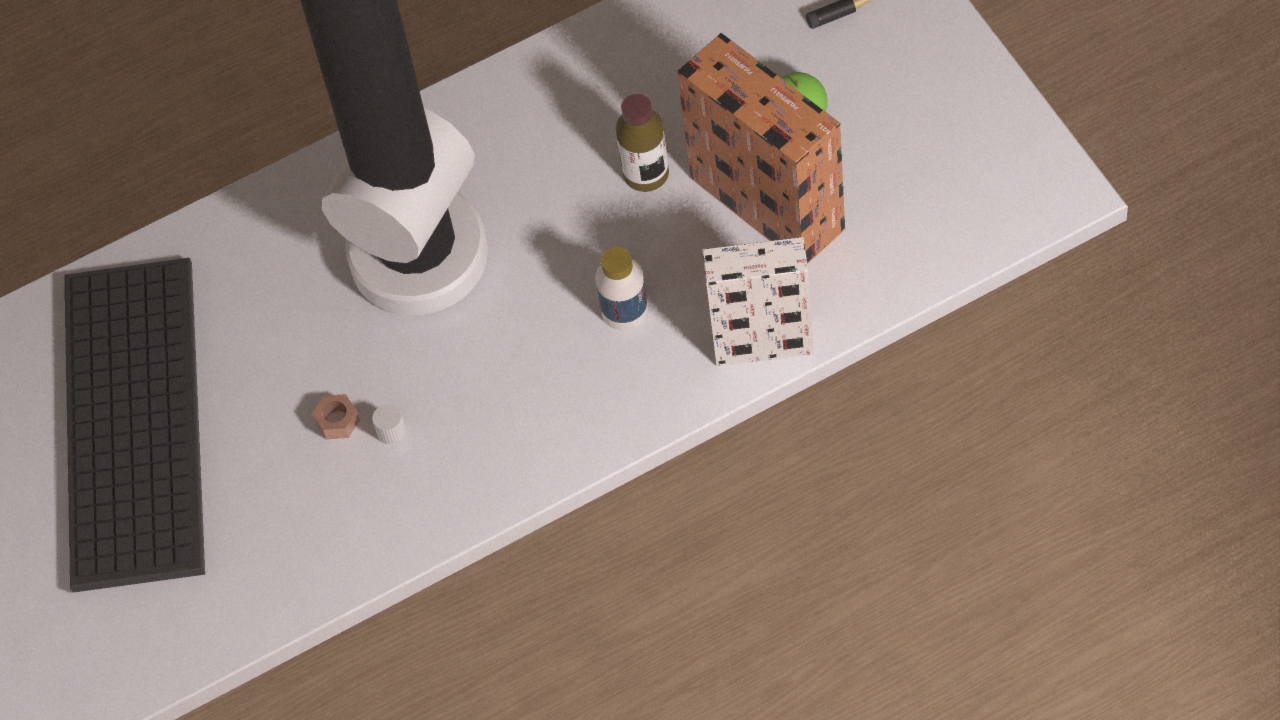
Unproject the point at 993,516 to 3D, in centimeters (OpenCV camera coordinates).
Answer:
(42.5, 18.8, 370.0)

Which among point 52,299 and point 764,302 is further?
point 52,299

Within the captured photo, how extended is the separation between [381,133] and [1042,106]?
72.0cm

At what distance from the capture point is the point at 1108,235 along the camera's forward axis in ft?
12.733

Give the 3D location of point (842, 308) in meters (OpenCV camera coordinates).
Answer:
(0.202, -0.051, 3.061)

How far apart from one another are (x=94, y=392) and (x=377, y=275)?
305 mm

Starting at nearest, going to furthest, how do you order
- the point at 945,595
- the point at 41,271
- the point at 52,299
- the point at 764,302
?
the point at 764,302
the point at 52,299
the point at 945,595
the point at 41,271

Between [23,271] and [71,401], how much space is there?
966 millimetres

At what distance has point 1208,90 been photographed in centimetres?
397.7

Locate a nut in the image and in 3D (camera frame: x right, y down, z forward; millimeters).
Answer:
(333, 406), at (-303, 46, 3042)

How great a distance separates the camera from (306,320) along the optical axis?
122.30 inches

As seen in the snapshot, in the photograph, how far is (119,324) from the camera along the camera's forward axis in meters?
3.102

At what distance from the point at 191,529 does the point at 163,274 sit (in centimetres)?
29.6

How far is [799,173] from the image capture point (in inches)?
115.84

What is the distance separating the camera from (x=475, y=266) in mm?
3085

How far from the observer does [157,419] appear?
3044mm

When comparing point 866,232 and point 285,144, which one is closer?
point 866,232

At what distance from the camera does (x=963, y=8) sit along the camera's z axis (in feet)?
10.596
